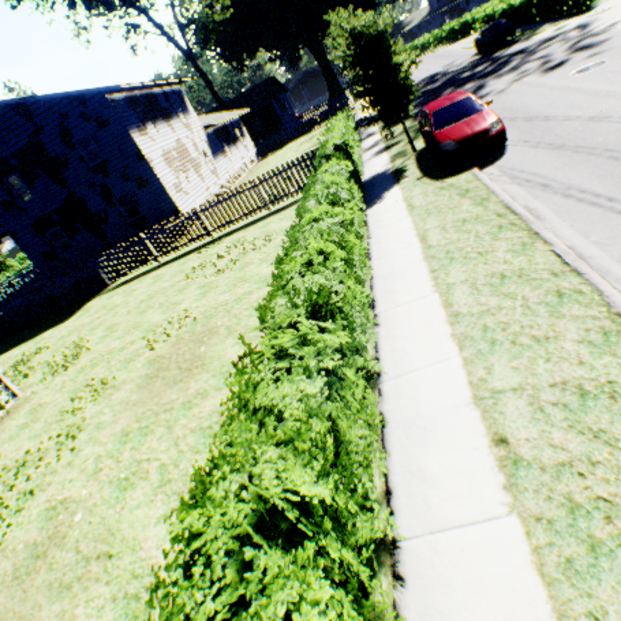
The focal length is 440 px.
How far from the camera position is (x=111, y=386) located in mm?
11165

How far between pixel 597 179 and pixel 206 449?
8.58 metres

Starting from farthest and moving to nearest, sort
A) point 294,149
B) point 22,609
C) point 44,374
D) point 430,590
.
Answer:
point 294,149
point 44,374
point 22,609
point 430,590

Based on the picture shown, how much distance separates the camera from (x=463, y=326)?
248 inches

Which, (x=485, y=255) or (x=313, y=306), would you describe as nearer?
(x=313, y=306)

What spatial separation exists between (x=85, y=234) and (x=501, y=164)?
919 inches

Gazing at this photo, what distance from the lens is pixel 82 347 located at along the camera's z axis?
1513cm

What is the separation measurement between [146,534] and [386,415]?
11.7 feet

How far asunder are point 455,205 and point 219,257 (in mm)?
9723

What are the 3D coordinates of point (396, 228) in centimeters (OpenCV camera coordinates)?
(213, -205, 1053)

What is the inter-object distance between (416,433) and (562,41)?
24.8 metres

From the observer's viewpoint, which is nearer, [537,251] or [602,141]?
[537,251]

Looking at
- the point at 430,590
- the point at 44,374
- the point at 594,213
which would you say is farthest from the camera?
the point at 44,374

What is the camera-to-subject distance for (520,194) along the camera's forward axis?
9.07 metres

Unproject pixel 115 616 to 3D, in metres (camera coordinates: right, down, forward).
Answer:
(-2.17, 3.38, 5.41)

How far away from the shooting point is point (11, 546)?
24.9ft

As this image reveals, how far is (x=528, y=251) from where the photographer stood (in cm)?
699

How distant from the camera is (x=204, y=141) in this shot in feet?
101

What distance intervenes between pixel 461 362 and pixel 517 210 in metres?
4.23

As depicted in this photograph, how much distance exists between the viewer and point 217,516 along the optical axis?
338 cm

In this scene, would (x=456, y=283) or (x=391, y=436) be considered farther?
(x=456, y=283)

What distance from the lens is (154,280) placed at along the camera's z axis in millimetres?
18803

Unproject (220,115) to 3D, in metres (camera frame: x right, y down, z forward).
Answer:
(-8.09, -17.68, 37.89)
